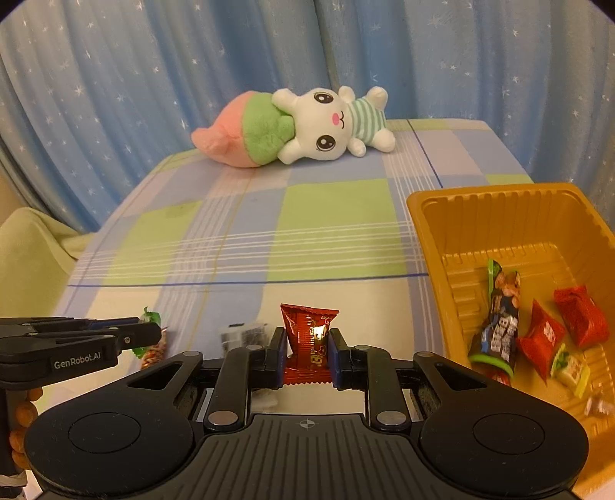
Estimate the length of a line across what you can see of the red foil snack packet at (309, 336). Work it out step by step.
Real size ≈ 3.9 cm
Endpoints: (309, 307), (309, 383)
Apparent size = 383 − 307 = 76 px
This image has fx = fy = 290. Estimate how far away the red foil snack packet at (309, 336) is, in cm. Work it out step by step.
Distance from the camera = focal length × real size / apparent size = 290 × 3.9 / 76 = 14.9 cm
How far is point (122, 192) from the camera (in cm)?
86.9
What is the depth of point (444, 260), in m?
0.269
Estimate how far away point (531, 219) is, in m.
0.233
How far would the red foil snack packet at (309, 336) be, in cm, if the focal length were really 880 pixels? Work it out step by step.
Distance from the camera = focal length × real size / apparent size = 880 × 3.9 / 76 = 45.2 cm
